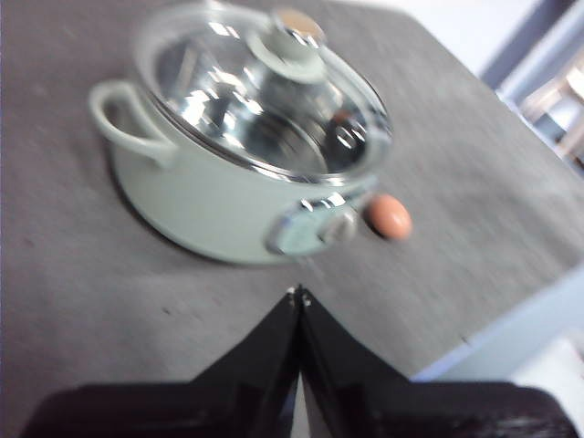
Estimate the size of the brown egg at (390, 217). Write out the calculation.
Actual span ≈ 6.2 cm
Edges: (372, 199), (408, 235)
Span in pixels = √((408 - 372)² + (235 - 199)²) = 51 px
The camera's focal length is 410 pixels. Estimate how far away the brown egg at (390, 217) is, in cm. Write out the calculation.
Distance from the camera = focal length · actual span / span in pixels = 410 · 6.2 / 51 = 49.8 cm
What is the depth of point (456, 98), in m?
0.884
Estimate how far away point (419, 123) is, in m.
0.745
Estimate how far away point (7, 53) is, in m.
0.457
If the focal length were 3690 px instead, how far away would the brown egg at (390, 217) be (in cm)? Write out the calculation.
Distance from the camera = focal length · actual span / span in pixels = 3690 · 6.2 / 51 = 448.6 cm
